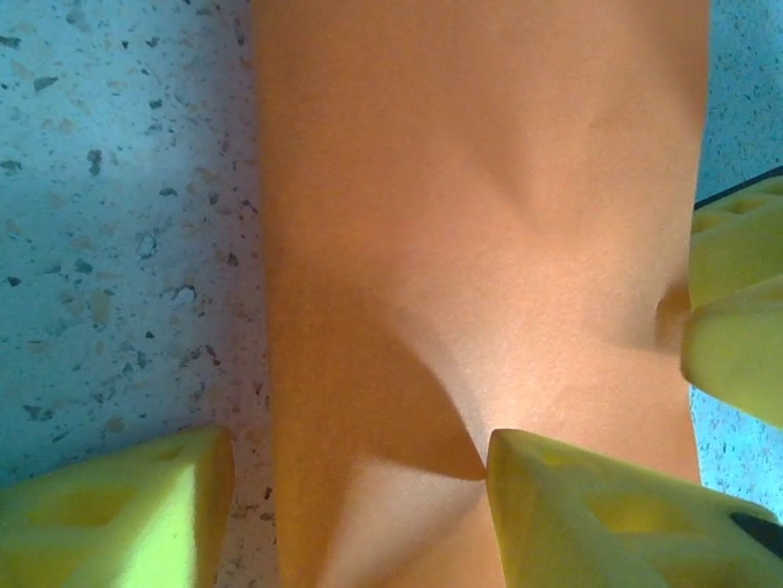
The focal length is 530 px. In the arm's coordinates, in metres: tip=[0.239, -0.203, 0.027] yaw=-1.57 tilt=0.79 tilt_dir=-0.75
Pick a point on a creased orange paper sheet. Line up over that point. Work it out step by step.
Creased orange paper sheet: pixel (481, 109)
Where the gripper would land: (335, 446)
Error right in the image ~ 0.030 m
Error up in the image ~ 0.069 m
Image right, in the arm's axes = (cos(yaw), sin(yaw)) = (cos(-1.57), sin(-1.57)) = (0.001, -1.000)
Image up, in the arm's axes = (-sin(yaw), cos(yaw)) = (1.000, 0.001)
Move = error right * image right + error up * image up = 0.030 * (0.001, -1.000) + 0.069 * (1.000, 0.001) = (0.069, -0.030) m
New position = tip + move = (0.239, -0.203) + (0.069, -0.030) = (0.308, -0.233) m
Length of the move = sqrt(0.069**2 + (-0.030)**2) = 0.075 m
Lined up to begin with (within 0.02 m)? 0.075 >= 0.02, so no
